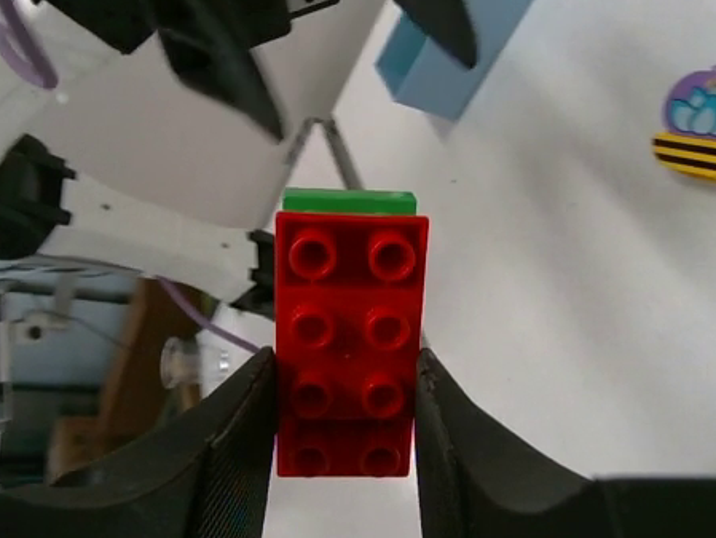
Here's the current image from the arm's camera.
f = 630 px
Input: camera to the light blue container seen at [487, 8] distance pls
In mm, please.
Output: It's about 536 millimetres away.
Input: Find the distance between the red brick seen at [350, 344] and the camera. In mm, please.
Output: Maybe 135 millimetres.
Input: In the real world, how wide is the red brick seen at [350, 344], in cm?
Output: About 3 centimetres.
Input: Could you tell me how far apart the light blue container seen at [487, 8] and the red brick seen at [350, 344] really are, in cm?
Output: About 49 centimetres.
